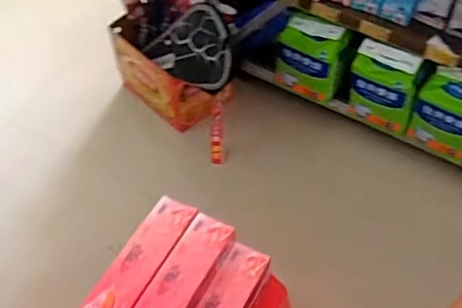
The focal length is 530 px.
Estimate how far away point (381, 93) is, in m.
1.54
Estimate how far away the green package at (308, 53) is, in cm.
166.9
